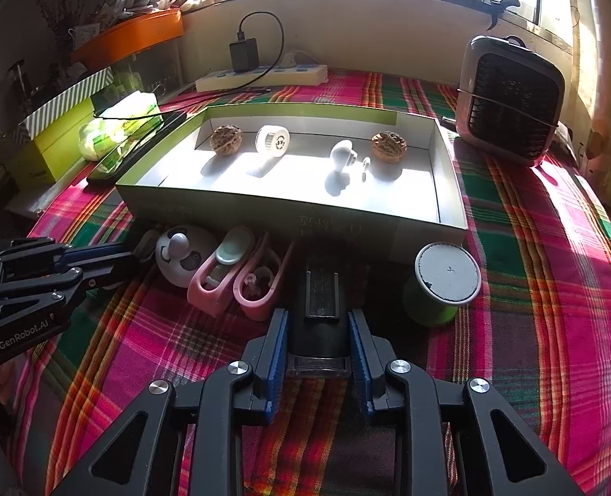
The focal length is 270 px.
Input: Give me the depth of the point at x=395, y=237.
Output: About 5.2 inches.
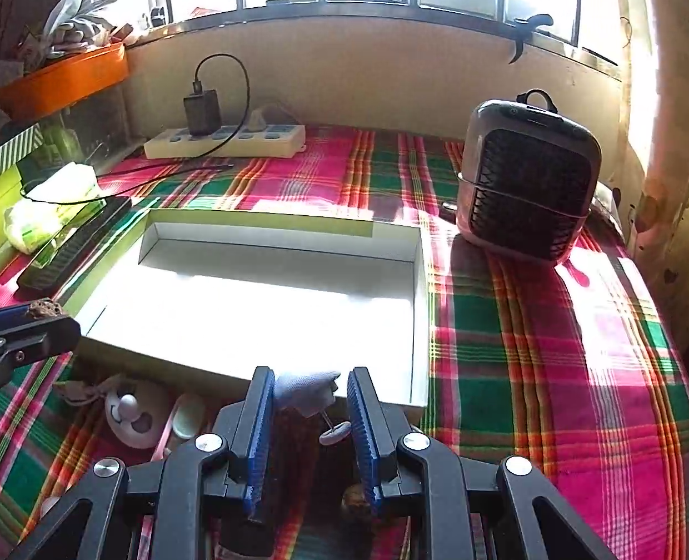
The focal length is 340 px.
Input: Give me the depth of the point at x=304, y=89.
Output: About 19.6 inches.
